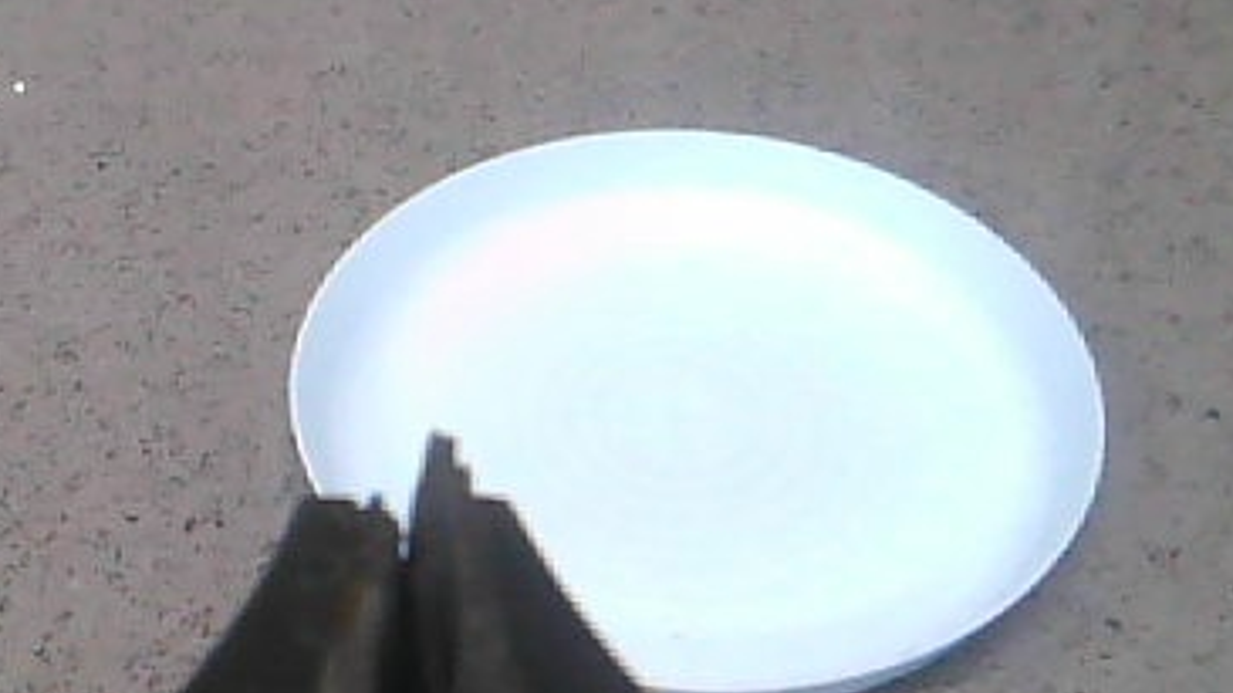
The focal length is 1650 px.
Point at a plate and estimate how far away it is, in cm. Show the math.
Location: (782, 407)
Edges: (403, 203), (1030, 590)
Apparent span = sqrt((1030 - 403)^2 + (590 - 203)^2) = 737 px
True span: about 18.5 cm
Depth = focal length * true span / apparent span = 1650 * 18.5 / 737 = 41.4 cm
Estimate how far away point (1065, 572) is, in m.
0.36
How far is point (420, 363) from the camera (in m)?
0.42
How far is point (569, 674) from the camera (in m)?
0.09
